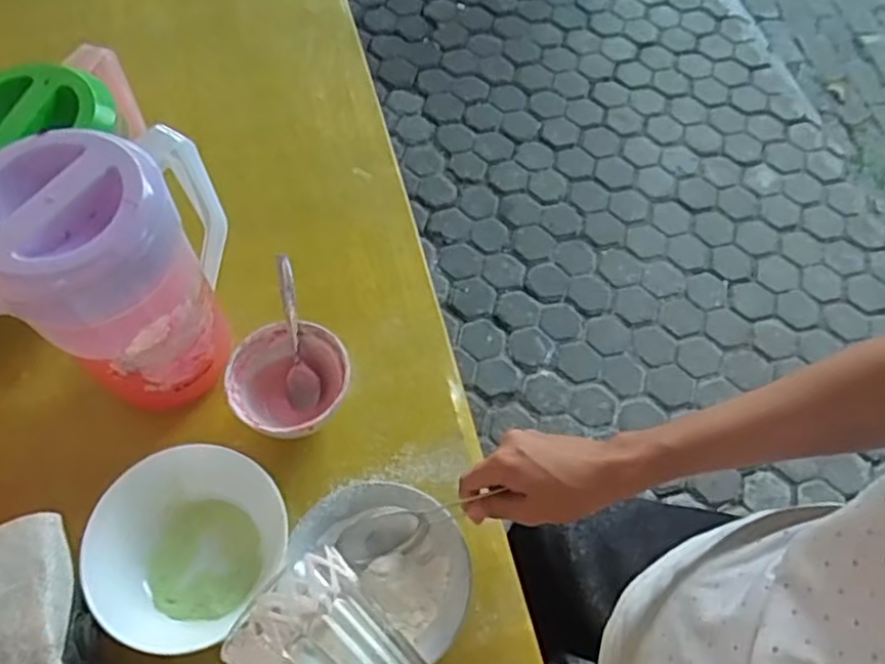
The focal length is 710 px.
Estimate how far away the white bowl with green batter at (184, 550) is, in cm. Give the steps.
Opposite edges: (185, 444), (185, 654)
Real size ≈ 16.0 cm
Apparent size = 654 - 444 = 210 px
Depth = focal length × real size / apparent size = 710 × 16.0 / 210 = 54.1 cm
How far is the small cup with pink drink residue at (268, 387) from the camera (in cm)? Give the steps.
Opposite edges: (224, 379), (350, 379)
Real size ≈ 10.6 cm
Apparent size = 350 - 224 = 126 px
Depth = focal length × real size / apparent size = 710 × 10.6 / 126 = 59.7 cm
